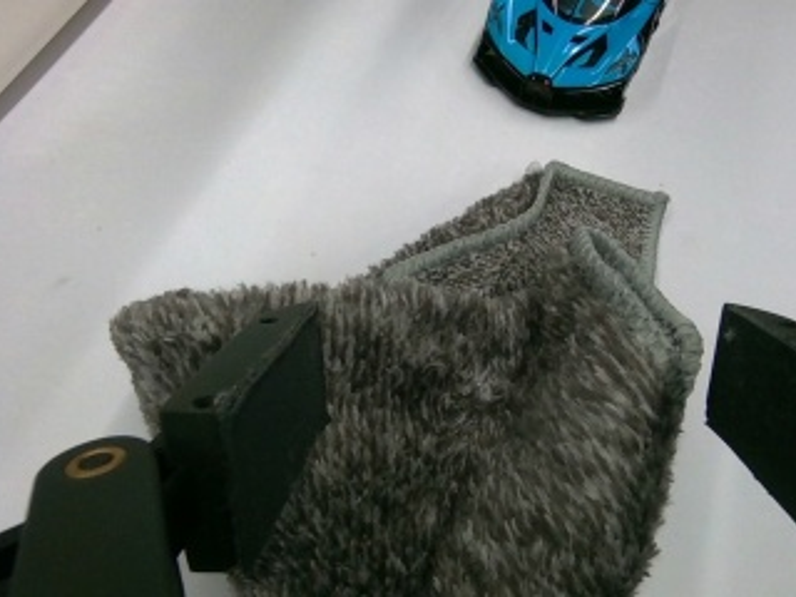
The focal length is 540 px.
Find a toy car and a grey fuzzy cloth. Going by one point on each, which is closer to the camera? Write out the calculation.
Toy car: at (563, 46), depth ~ 21.7 cm
Grey fuzzy cloth: at (511, 349), depth ~ 14.5 cm
Comparison: 14.5 < 21.7
Answer: grey fuzzy cloth
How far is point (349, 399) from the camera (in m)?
0.12
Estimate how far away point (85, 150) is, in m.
0.20
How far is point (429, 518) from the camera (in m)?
0.12
